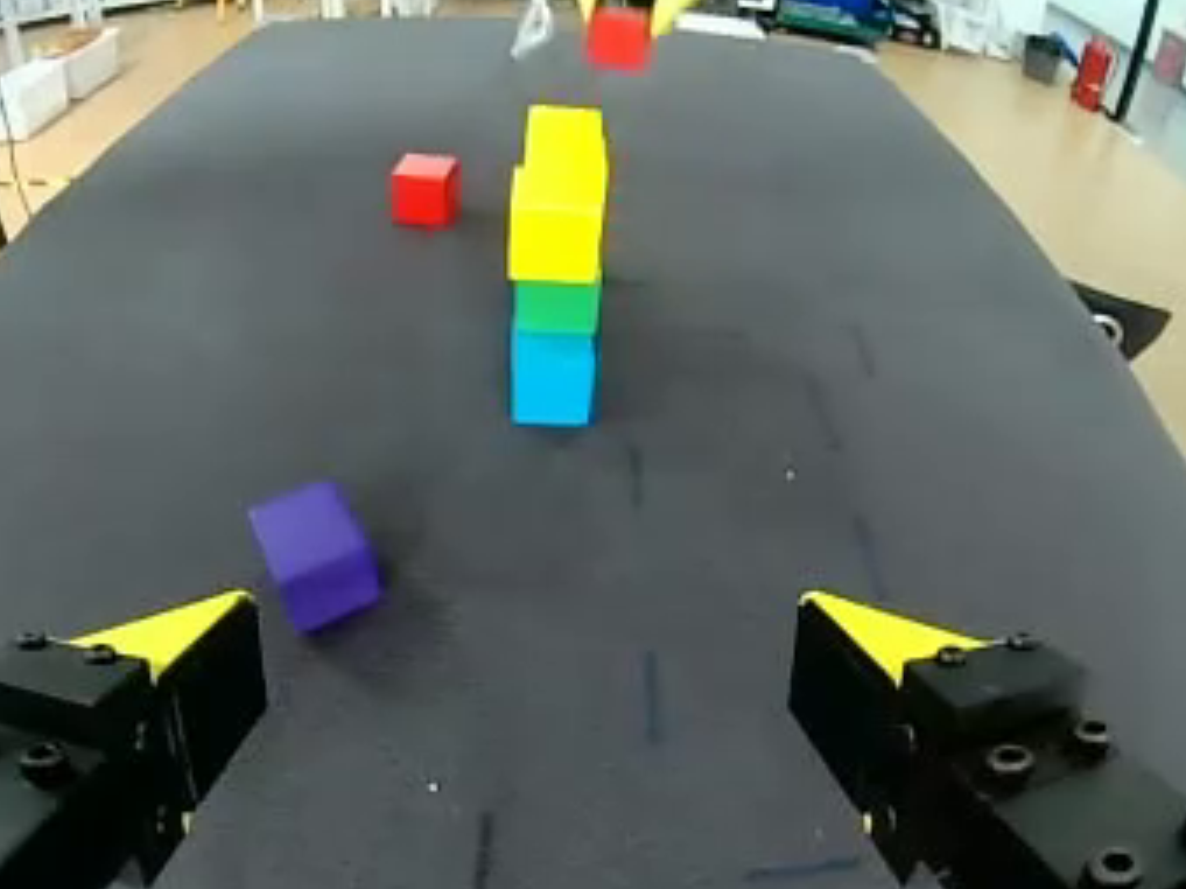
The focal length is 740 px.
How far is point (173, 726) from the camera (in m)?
0.068
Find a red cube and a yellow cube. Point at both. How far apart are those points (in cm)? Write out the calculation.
Red cube: pixel (428, 180), depth ≈ 38.0 cm
Yellow cube: pixel (551, 211), depth ≈ 24.0 cm
Offset in the image plane ≈ 7.9 cm
Depth offset = 38.0 − 24.0 = 14.0 cm
Distance = √(offset in the image plane² + depth offset²) = √(7.9² + 14.0²) = 16.1 cm
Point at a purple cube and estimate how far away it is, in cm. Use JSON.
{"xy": [316, 554], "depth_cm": 19.5}
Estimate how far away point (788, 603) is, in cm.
22.1
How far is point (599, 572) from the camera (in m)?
0.230
